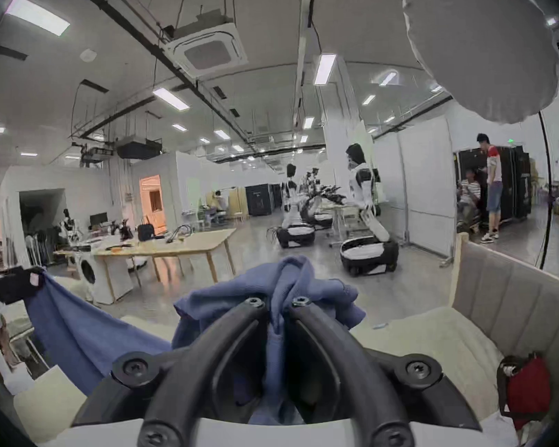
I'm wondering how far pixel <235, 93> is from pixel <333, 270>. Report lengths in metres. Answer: ~7.13 metres.
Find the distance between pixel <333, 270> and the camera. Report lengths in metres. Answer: ~2.49 metres.
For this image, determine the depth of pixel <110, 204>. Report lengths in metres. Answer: ~5.48 metres.
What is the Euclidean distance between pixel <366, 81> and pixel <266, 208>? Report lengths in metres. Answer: ~6.37 metres.
